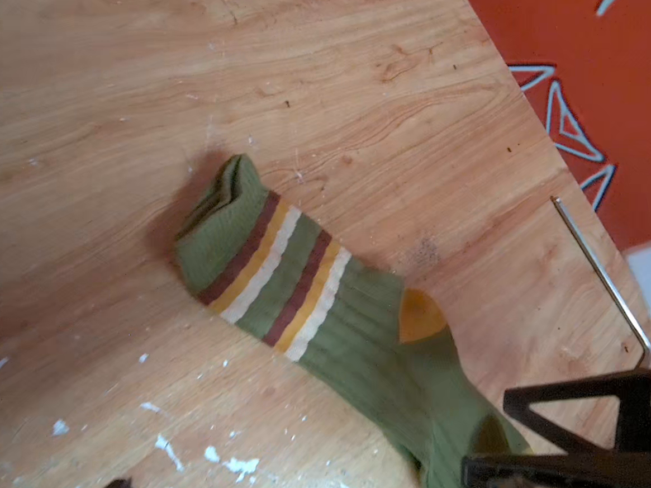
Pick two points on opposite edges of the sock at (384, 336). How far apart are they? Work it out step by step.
Physical span ≈ 9.9 cm
Opposite edges: (334, 390), (426, 293)
Apparent span = sqrt((426 - 334)^2 + (390 - 293)^2) = 134 px
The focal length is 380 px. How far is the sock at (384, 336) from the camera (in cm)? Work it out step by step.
Distance = focal length * physical span / apparent span = 380 * 9.9 / 134 = 28.1 cm
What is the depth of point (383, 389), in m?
0.258
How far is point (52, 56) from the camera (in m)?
0.239
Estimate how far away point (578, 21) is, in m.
0.422
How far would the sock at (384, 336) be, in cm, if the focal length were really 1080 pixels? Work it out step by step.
Distance = focal length * physical span / apparent span = 1080 * 9.9 / 134 = 79.8 cm
